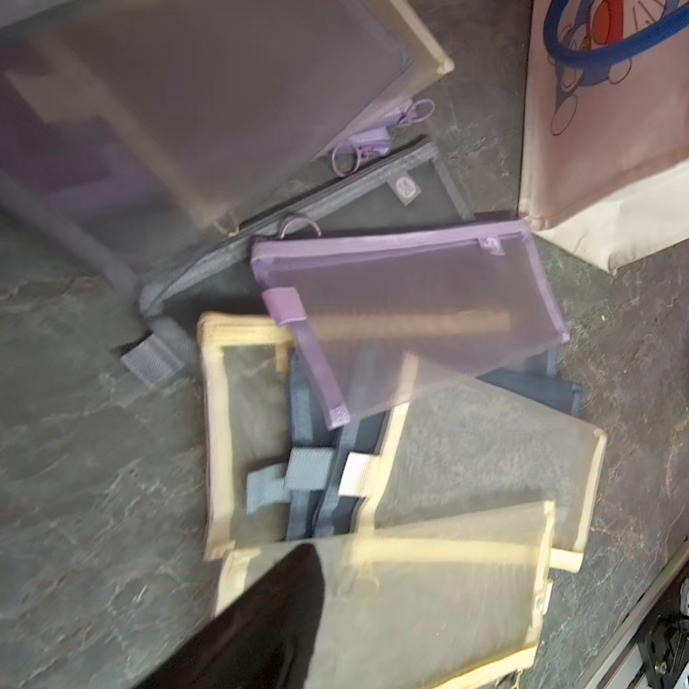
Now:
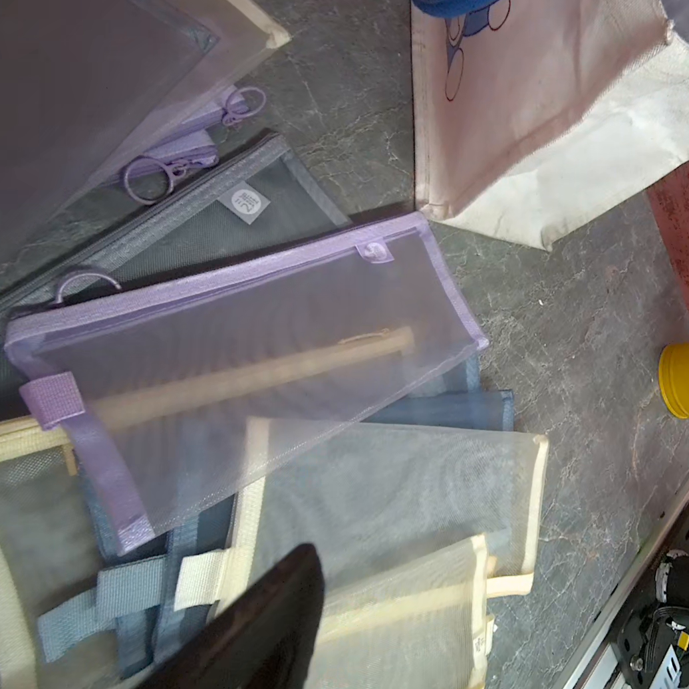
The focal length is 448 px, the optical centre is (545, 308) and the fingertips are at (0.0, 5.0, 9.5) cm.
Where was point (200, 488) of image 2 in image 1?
[367, 400]
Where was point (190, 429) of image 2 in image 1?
[364, 352]
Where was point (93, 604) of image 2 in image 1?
[283, 475]
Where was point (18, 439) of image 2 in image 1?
[255, 332]
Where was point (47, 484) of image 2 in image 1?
[261, 374]
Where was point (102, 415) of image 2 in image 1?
[312, 326]
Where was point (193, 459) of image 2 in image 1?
[365, 375]
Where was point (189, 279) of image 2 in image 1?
[366, 238]
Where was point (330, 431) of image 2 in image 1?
[454, 379]
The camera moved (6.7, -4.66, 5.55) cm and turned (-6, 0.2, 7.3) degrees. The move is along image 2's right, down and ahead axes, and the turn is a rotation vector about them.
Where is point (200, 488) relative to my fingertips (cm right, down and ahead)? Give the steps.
Same point in image 1: (367, 400)
Lens distortion: small
Corrected for the turn = (367, 400) rotated by (6, -0.2, -7.3) degrees = (378, 374)
Disparity in x = 378 - 200 = 178 px
Pixels from centre = 378 - 545 = -167 px
Depth = (focal length * move right - pixels from centre * move ahead) / disparity = (448 * 6.7 - (-167) * 5.55) / 178 = (3001.6 - (-926.85)) / 178 = 3928.45 / 178 = 22.1 cm
Right of the camera ≈ -17.1 cm
Down from the camera ≈ 8.3 cm
From the fingertips = (right, down, depth) - fingertips = (-17.1, 8.3, 22.1) - (0.0, 5.0, 9.5) = (-17.1, 3.3, 12.6) cm
If I closed now, would that point be between the fingertips? no
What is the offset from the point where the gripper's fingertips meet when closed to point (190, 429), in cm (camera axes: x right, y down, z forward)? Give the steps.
Same point in image 1: (364, 352)
Lens distortion: small
Corrected for the turn = (364, 352) rotated by (6, -0.2, -7.3) degrees = (368, 328)
Disparity in x = 368 - 190 = 178 px
Pixels from centre = 368 - 545 = -177 px
Depth = (focal length * move right - pixels from centre * move ahead) / disparity = (448 * 6.7 - (-177) * 5.55) / 178 = (3001.6 - (-982.35)) / 178 = 3983.95 / 178 = 22.4 cm
Right of the camera ≈ -17.8 cm
Down from the camera ≈ 5.7 cm
From the fingertips = (right, down, depth) - fingertips = (-17.8, 5.7, 22.4) - (0.0, 5.0, 9.5) = (-17.8, 0.7, 12.9) cm
If I closed now, would that point be between the fingertips? no
